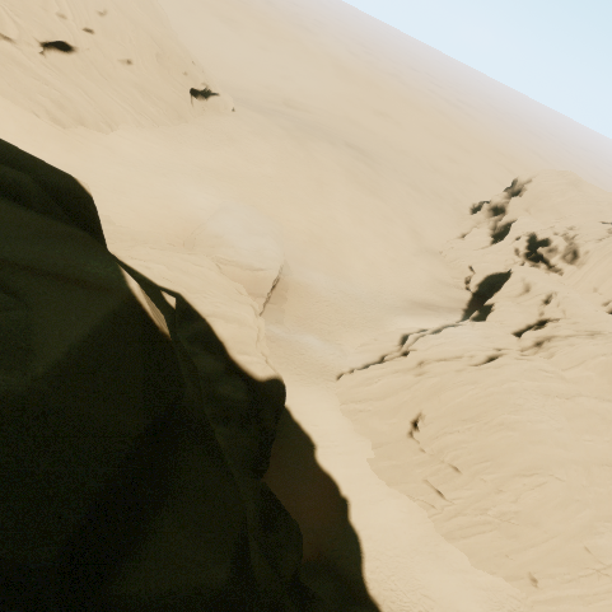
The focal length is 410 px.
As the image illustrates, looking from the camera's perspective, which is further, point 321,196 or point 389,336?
point 321,196

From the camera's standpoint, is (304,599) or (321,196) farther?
(321,196)

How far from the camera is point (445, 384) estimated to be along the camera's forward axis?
29.7 m

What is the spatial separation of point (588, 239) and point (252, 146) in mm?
42075

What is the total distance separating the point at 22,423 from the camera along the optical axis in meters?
1.94

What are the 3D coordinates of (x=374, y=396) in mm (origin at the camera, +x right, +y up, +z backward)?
(5634, -7362, -32136)

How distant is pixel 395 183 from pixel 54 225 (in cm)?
7370

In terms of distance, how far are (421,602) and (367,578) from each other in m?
4.31

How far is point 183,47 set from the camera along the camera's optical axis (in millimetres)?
49211

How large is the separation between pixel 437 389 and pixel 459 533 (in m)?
10.9

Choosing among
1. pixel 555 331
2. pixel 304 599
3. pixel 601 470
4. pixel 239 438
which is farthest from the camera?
pixel 555 331

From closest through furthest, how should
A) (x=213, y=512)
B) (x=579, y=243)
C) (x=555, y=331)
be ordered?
(x=213, y=512), (x=555, y=331), (x=579, y=243)

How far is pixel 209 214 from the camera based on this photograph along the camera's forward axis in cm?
4240

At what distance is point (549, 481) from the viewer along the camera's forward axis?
25.4 metres

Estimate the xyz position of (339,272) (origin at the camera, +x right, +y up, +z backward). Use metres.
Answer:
(3.91, 3.62, -46.37)

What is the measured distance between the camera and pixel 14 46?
1546 inches

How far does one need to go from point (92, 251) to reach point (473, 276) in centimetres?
5822

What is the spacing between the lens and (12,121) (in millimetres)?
38595

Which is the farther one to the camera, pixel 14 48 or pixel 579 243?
pixel 579 243

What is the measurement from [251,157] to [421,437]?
123 feet

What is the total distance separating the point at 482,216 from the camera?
7799 centimetres

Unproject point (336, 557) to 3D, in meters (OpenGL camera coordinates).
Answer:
(2.11, -17.14, -26.36)

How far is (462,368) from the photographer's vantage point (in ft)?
101
